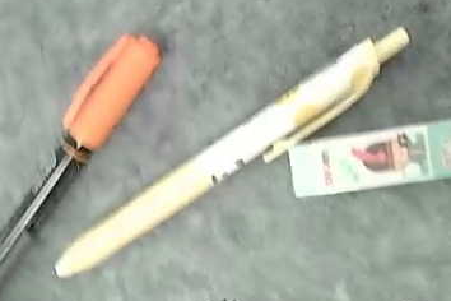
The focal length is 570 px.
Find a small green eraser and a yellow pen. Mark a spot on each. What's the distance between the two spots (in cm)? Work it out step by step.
Small green eraser: pixel (390, 153), depth ≈ 17.3 cm
Yellow pen: pixel (223, 156), depth ≈ 19.0 cm
Difference in the image plane ≈ 5.2 cm
Depth difference = 19.0 − 17.3 = 1.7 cm
Straight-line distance = √(difference in the image plane² + depth difference²) = √(5.2² + 1.7²) = 5.5 cm
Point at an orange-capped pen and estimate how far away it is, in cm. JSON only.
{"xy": [41, 214], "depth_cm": 20.9}
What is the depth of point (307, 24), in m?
0.190
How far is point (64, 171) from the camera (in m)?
0.202
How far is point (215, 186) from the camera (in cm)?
20.0
